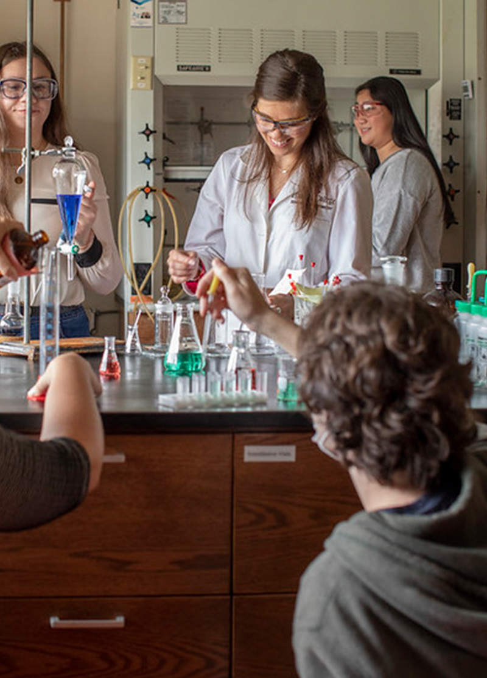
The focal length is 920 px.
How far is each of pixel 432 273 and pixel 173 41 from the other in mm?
1541

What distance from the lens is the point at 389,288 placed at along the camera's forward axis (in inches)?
39.5

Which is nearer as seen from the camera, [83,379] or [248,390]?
[83,379]

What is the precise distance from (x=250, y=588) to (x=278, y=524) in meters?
0.12

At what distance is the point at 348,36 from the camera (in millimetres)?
4141

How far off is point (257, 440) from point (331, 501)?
177mm

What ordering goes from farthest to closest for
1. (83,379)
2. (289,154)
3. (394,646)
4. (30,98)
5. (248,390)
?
(289,154)
(30,98)
(248,390)
(83,379)
(394,646)

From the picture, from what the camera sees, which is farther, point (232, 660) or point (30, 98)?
point (30, 98)

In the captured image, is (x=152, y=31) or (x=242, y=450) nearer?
(x=242, y=450)

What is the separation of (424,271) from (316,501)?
2.14m

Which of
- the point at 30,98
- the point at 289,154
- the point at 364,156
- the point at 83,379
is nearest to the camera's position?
the point at 83,379

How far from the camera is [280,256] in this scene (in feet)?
8.93

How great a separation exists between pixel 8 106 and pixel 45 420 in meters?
1.71

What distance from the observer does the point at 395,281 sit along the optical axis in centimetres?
225

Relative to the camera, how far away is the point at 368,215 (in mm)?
2680

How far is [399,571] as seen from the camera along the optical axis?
92cm

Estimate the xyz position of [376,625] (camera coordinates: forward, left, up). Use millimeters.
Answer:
(924, -133, -286)

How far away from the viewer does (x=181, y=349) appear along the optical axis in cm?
208

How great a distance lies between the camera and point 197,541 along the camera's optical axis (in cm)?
164

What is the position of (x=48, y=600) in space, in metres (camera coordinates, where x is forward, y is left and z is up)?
(1.62, 0.34, -0.46)

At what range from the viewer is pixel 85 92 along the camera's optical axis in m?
4.77

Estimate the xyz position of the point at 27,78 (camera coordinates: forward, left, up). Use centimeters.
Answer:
(226, 53, 63)

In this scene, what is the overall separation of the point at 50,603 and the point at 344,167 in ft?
5.10
